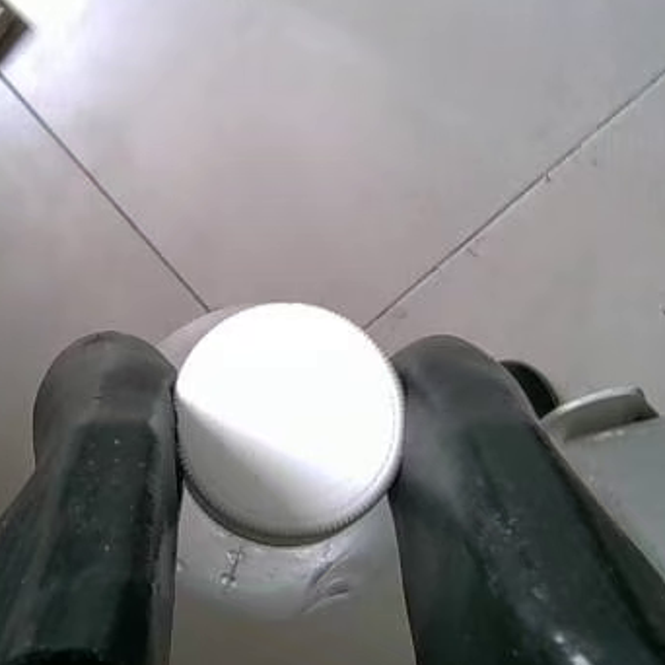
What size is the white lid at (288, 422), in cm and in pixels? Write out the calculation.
Actual size ≈ 2.8 cm
Edges: (288, 304), (288, 541)
Apparent size = 541 - 304 = 237 px
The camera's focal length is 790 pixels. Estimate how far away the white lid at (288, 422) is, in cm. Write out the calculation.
Depth = focal length · actual size / apparent size = 790 · 2.8 / 237 = 9.3 cm
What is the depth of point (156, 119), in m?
0.633
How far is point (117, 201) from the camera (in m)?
0.650
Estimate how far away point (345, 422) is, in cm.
8.7
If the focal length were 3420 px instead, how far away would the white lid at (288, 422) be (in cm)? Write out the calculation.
Depth = focal length · actual size / apparent size = 3420 · 2.8 / 237 = 40.4 cm
